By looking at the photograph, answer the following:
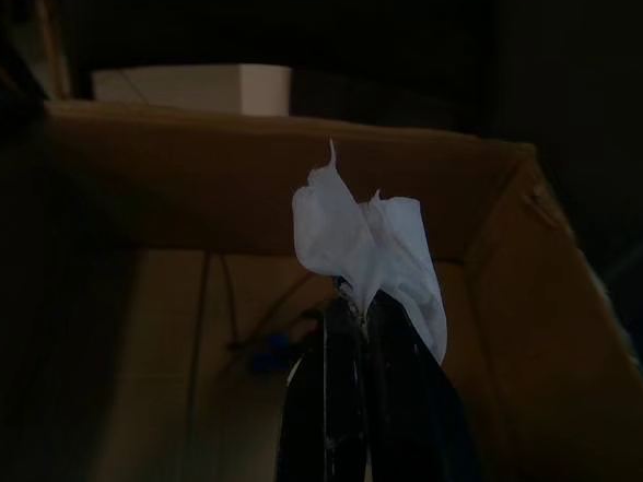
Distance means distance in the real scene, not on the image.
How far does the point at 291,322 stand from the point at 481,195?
203mm

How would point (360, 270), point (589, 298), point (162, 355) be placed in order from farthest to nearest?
point (162, 355) > point (589, 298) > point (360, 270)

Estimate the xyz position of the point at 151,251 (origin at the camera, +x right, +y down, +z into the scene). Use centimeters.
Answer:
(-16.4, 1.1, 42.8)

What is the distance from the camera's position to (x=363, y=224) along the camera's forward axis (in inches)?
4.74

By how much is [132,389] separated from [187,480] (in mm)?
85

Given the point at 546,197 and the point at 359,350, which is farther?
the point at 546,197

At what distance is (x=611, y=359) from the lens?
10.80 inches

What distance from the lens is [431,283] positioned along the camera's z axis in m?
0.119

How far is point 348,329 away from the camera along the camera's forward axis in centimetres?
8.4

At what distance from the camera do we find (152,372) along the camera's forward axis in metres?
0.365

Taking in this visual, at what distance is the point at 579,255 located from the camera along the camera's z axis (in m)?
0.301

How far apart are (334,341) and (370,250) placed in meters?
0.039

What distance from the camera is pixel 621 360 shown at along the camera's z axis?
0.268 metres

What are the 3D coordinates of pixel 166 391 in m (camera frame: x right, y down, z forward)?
(-0.125, 0.122, 0.356)

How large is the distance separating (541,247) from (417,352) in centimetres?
30.3

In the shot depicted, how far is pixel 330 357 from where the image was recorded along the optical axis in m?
0.078

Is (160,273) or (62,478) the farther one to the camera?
(160,273)

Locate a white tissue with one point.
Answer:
(370,254)
